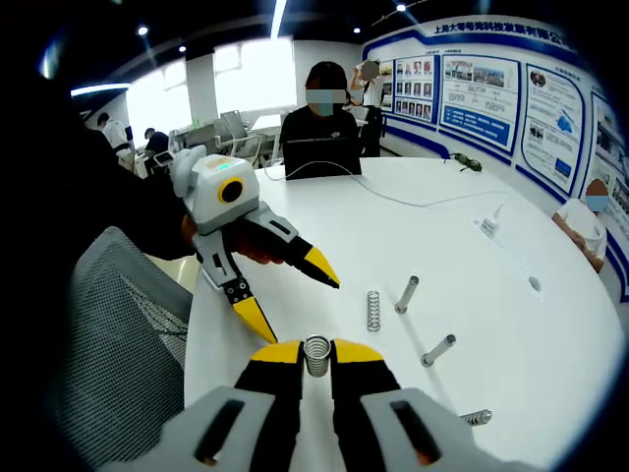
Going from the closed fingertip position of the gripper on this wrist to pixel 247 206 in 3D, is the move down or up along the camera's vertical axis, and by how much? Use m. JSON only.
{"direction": "up", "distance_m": 0.101}

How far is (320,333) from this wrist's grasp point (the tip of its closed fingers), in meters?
0.106

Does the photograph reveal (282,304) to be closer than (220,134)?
Yes

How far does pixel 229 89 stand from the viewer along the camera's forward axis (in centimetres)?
315.0

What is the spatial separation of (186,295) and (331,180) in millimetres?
461

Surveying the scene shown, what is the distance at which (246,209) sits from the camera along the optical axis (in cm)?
21.3

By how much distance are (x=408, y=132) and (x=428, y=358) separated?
3.608 meters

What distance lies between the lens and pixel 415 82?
2187 millimetres

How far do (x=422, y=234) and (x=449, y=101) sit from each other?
270.2 cm

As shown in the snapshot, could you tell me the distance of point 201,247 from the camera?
18.2 cm

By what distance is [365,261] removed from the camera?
314 mm

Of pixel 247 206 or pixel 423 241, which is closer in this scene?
pixel 247 206

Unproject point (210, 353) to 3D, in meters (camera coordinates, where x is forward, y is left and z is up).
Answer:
(0.198, 0.128, -0.131)

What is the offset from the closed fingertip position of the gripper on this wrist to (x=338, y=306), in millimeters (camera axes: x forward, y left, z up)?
(127, -22, -18)

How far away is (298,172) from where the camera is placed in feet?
1.867

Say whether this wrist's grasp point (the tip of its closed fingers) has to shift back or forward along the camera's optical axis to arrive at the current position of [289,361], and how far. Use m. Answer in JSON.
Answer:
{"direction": "back", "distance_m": 0.048}

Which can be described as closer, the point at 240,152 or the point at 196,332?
the point at 196,332

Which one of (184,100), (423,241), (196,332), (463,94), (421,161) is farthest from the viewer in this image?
(184,100)

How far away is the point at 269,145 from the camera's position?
216.9cm

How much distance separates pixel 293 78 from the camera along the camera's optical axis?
131.57 inches

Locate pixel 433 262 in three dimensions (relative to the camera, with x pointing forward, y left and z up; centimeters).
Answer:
(30.4, -19.1, -3.1)

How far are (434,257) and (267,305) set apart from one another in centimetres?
27.6

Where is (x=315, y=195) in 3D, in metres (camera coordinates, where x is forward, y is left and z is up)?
(0.492, 0.005, 0.116)

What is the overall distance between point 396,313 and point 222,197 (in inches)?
9.30

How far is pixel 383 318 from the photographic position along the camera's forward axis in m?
0.235

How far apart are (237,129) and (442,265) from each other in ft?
7.812

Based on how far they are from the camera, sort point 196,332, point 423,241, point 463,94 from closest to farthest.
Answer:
point 196,332 < point 423,241 < point 463,94
